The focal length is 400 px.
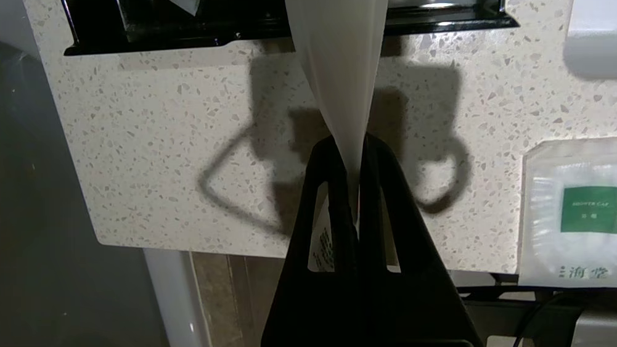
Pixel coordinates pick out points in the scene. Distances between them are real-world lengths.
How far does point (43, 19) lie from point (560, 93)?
311mm

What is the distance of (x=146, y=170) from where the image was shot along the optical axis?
0.29 meters

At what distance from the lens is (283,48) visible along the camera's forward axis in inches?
9.12

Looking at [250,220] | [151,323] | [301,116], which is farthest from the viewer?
[151,323]

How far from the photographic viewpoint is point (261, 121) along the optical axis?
25.3 cm

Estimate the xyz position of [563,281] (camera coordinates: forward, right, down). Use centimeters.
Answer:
(24.3, 15.8, 6.7)

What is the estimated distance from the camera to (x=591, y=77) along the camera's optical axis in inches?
8.12

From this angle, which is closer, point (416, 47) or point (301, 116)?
point (416, 47)

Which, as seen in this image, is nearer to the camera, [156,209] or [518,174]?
[518,174]

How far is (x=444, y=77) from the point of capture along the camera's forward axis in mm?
221

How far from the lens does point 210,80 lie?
0.814 feet

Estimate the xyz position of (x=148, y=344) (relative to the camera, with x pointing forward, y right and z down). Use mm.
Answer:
(760, -301, 321)

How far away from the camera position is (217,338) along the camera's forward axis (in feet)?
2.44

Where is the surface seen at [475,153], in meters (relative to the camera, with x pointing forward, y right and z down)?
(0.235, 0.099, -0.012)

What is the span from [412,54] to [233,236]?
0.18 m

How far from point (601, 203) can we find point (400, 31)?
0.520 feet

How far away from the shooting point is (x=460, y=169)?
0.789 ft

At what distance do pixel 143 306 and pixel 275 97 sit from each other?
2.039 feet

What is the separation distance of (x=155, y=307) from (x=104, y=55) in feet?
1.96

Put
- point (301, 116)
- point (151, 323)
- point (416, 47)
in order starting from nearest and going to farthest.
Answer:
point (416, 47) → point (301, 116) → point (151, 323)

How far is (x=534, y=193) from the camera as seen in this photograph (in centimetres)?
23.0

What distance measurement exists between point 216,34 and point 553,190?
205 mm
